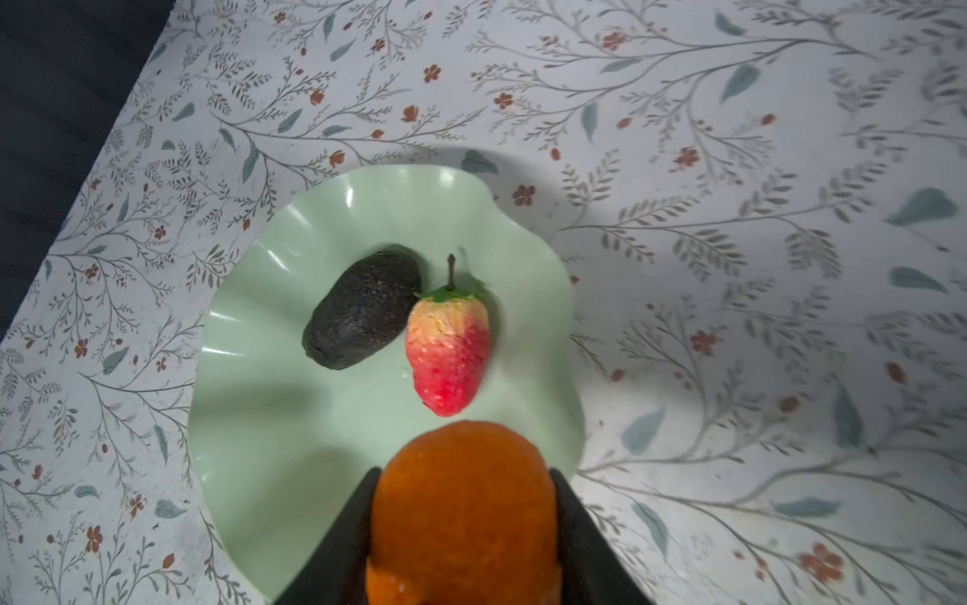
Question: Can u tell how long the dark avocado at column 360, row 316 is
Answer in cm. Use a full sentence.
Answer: At its longest, the dark avocado at column 360, row 316 measures roughly 8.5 centimeters.

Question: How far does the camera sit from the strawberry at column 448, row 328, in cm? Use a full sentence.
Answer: The strawberry at column 448, row 328 appears at a camera distance of 18.4 centimeters.

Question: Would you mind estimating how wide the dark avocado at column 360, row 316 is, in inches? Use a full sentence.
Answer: In reality, the dark avocado at column 360, row 316 is 1.9 inches wide.

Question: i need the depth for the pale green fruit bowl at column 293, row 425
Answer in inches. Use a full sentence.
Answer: From where the picture was taken, the pale green fruit bowl at column 293, row 425 is about 8.9 inches away.

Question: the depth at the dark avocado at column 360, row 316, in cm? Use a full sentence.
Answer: The dark avocado at column 360, row 316 sits 20.4 centimeters from the camera.

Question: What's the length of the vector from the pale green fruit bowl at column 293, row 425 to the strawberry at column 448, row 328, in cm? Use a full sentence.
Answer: Taking depth into account, the pale green fruit bowl at column 293, row 425 and the strawberry at column 448, row 328 are 13.0 centimeters apart.

